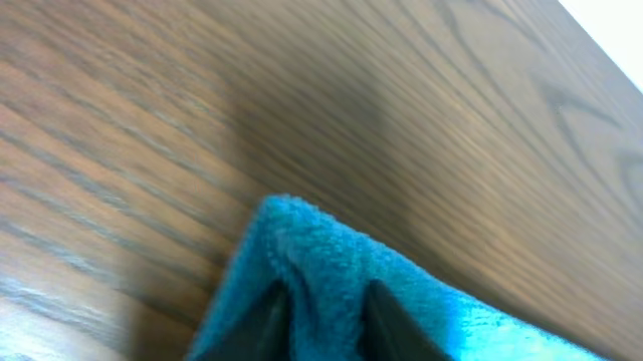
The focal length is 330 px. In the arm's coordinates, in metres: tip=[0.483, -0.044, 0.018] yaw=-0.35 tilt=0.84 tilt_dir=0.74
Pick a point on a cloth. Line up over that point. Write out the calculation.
Cloth: pixel (302, 250)
Going straight down, the gripper lands at: (321, 296)
Offset right in the picture ≈ -0.005 m
Offset up in the picture ≈ 0.013 m
Picture right, in the arm's axes = (cos(yaw), sin(yaw)) = (cos(-0.35), sin(-0.35)) = (0.939, -0.343)
Picture up, in the arm's axes = (-sin(yaw), cos(yaw)) = (0.343, 0.939)
Move = offset right × picture right + offset up × picture up = -0.005 × (0.939, -0.343) + 0.013 × (0.343, 0.939) = (0.000, 0.014) m
Target = tip + move = (0.483, -0.044) + (0.000, 0.014) = (0.483, -0.030) m
Length of the move = √(0.000² + 0.014²) = 0.014 m
Already lined up (within 0.02 m)? 0.014 < 0.02, so yes
